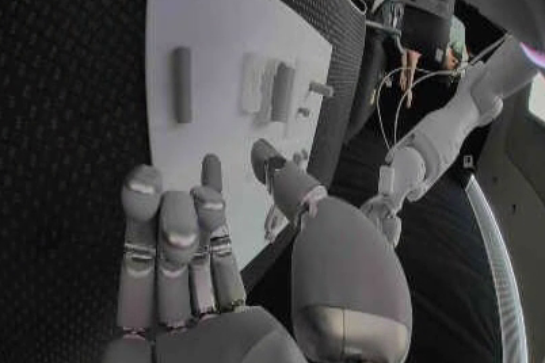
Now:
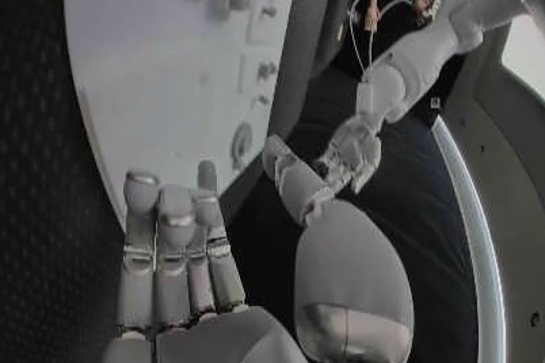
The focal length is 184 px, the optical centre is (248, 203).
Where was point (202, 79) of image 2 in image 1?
[246, 175]
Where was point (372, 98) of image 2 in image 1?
[393, 180]
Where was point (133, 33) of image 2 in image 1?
[198, 149]
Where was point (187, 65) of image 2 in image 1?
[235, 167]
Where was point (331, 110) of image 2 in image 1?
[364, 173]
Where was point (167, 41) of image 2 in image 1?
[222, 152]
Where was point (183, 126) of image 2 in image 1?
[228, 211]
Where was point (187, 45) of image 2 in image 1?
[236, 152]
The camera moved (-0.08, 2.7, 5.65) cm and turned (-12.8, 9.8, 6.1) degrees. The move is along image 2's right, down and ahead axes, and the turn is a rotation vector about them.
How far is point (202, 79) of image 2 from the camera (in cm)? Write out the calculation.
Same point in image 1: (246, 175)
Lens distortion: too large to triangulate
Depth by eye: about 18.6 cm
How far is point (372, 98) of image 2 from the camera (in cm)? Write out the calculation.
Same point in image 1: (393, 180)
Lens distortion: too large to triangulate
Depth by eye: about 29.5 cm
